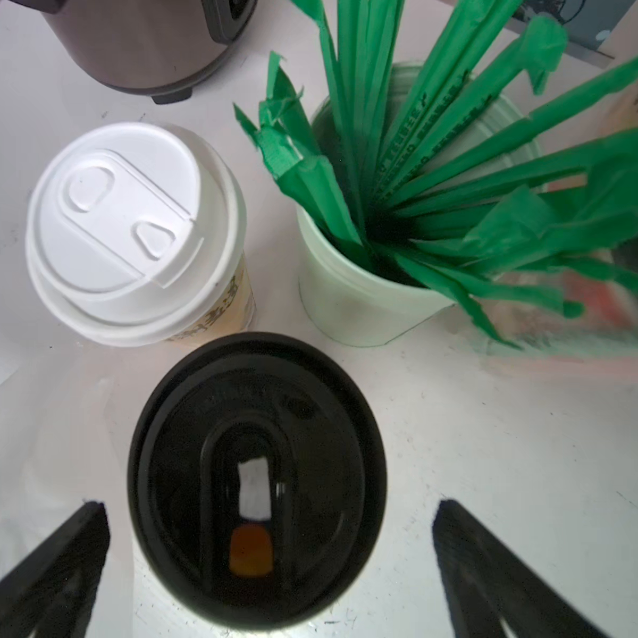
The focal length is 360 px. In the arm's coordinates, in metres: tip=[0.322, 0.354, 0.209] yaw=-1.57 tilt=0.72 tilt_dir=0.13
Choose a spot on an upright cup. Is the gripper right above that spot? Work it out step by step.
Upright cup: pixel (255, 431)
Where the gripper would land: (278, 505)
Gap right in the image ≈ -0.007 m
Gap up in the image ≈ 0.020 m
Image right, in the arm's axes = (cos(yaw), sin(yaw)) = (cos(-1.57), sin(-1.57)) = (0.001, -1.000)
Image up, in the arm's axes = (-sin(yaw), cos(yaw)) = (1.000, 0.001)
Move = gap right × image right + gap up × image up = -0.007 × (0.001, -1.000) + 0.020 × (1.000, 0.001) = (0.020, 0.007) m
Target = tip + move = (0.322, 0.354) + (0.020, 0.007) = (0.342, 0.361) m
Length of the move = √(0.020² + 0.007²) = 0.021 m
Lined up (within 0.02 m)? 0.021 ≥ 0.02, so no
